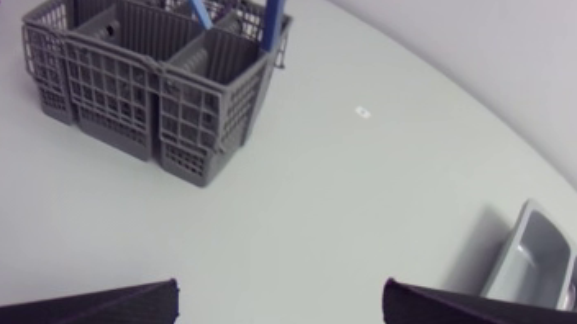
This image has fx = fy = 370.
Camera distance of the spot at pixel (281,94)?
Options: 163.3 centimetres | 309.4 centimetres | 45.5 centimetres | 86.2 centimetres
45.5 centimetres

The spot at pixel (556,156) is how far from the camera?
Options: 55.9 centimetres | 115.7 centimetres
55.9 centimetres

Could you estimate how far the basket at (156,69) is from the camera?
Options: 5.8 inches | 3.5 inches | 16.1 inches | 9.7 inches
9.7 inches

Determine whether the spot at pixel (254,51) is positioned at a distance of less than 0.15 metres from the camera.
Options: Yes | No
No

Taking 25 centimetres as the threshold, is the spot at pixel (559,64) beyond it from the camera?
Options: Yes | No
Yes

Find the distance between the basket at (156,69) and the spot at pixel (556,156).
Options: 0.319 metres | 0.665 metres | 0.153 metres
0.665 metres

